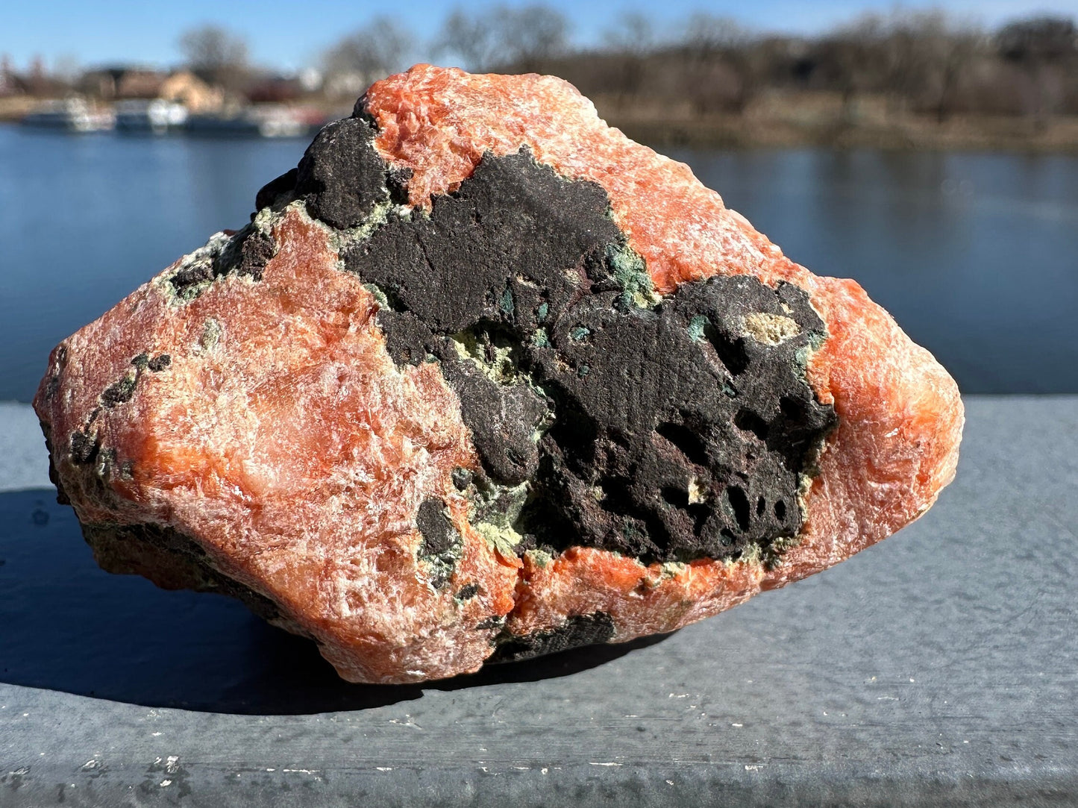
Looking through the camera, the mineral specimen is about 11.4 centimeters away.
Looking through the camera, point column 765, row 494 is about 11.6 centimeters away.
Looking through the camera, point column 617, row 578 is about 11.5 centimeters away.
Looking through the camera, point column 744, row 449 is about 11.5 centimeters away.
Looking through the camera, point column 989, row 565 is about 14.9 centimeters away.
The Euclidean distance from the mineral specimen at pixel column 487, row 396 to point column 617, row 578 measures 2.0 centimeters.
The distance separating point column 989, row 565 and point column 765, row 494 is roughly 4.7 centimeters.
